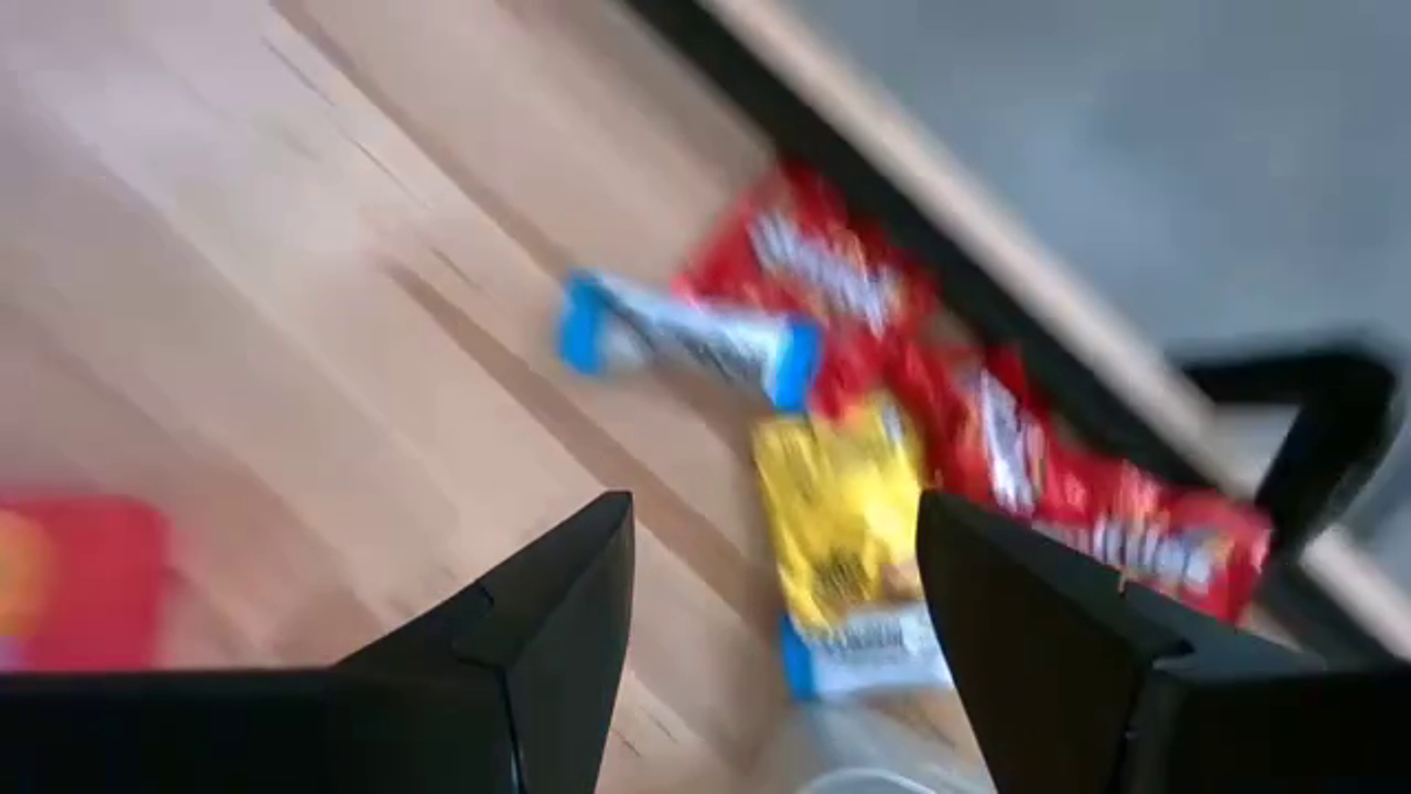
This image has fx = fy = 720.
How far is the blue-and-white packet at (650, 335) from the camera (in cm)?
26.4
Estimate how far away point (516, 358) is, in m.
0.275
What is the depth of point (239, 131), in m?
0.277
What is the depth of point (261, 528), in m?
0.271
